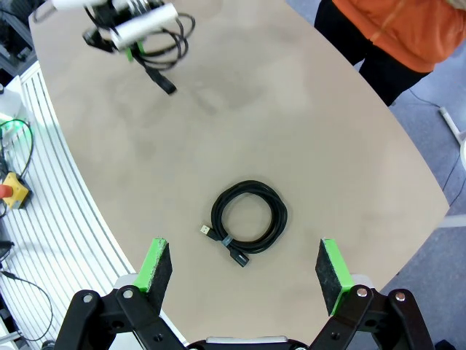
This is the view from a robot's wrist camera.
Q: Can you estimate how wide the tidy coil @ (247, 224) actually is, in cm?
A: Just about 11.7 centimetres.
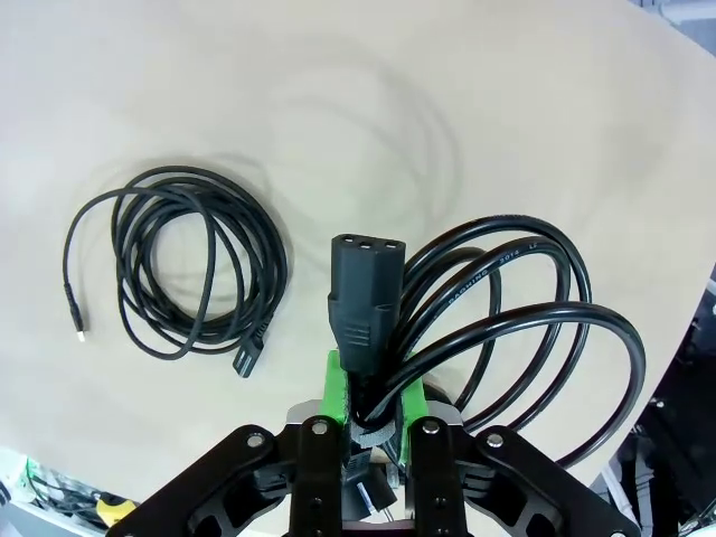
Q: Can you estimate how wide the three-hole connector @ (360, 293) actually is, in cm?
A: Just about 2.2 centimetres.
